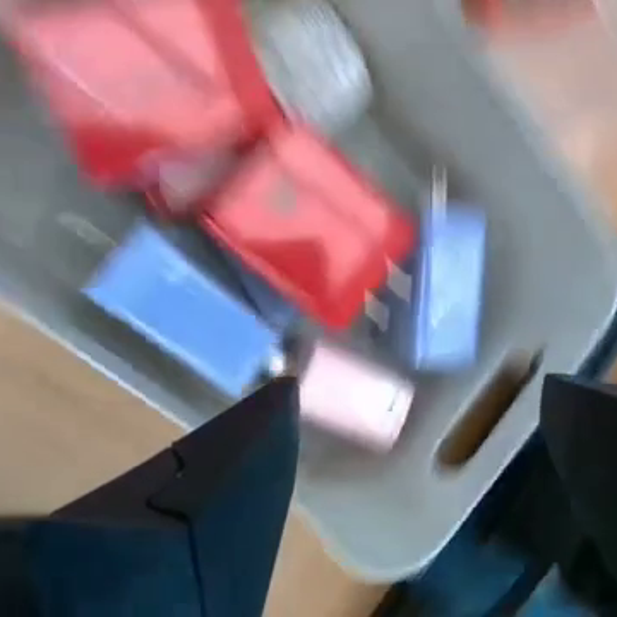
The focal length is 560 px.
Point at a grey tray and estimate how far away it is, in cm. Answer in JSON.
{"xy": [551, 223], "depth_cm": 20.1}
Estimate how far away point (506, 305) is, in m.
0.216
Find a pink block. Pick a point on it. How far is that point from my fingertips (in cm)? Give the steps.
Where the fingertips would meet: pixel (430, 402), depth ≈ 10.9 cm
Pink block: pixel (352, 398), depth ≈ 19.5 cm
Ahead = object depth - fingertip depth = 19.5 - 10.9 = 8.6 cm
Right of the fingertips ≈ -1.9 cm
Down from the fingertips ≈ 1.3 cm
Distance = √(ahead² + right² + down²) = √(8.6² + (-1.9)² + 1.3²) = 8.9 cm
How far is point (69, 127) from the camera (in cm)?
14.3
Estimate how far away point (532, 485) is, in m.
0.231
